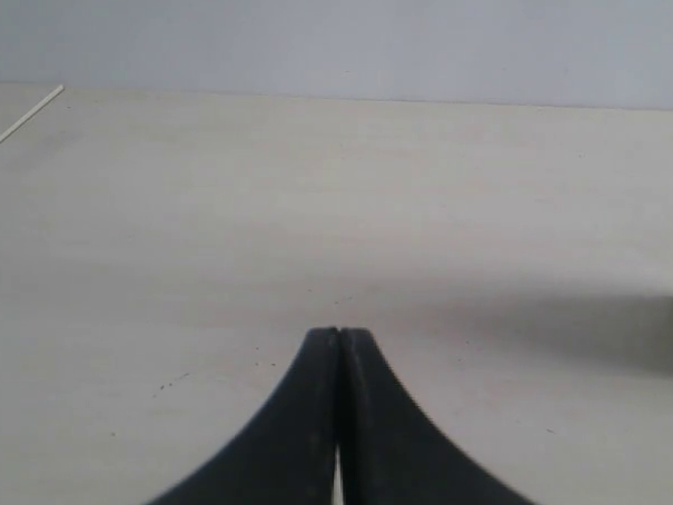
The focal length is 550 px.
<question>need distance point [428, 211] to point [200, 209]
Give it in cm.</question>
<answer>roughly 19.6 cm</answer>
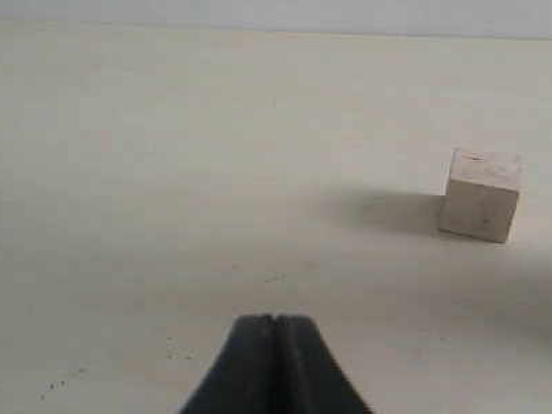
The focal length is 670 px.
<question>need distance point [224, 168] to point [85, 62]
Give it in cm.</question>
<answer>roughly 21.4 cm</answer>
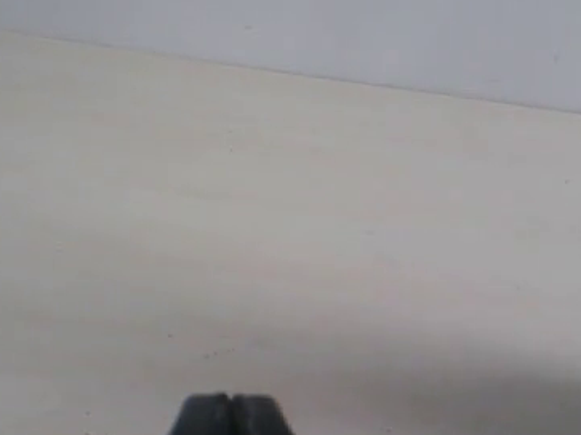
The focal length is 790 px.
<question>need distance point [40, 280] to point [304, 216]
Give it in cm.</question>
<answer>roughly 16.9 cm</answer>
